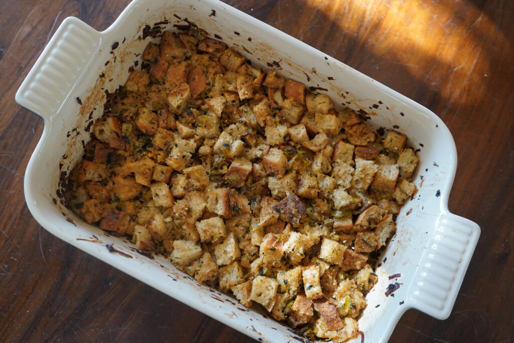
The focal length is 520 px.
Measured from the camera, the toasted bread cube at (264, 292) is four hundred forty-four millimetres away.
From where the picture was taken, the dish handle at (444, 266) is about four hundred seven millimetres away.
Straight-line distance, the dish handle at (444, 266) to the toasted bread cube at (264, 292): one hundred forty-eight millimetres.
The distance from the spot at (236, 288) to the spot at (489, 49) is three hundred forty-three millimetres.
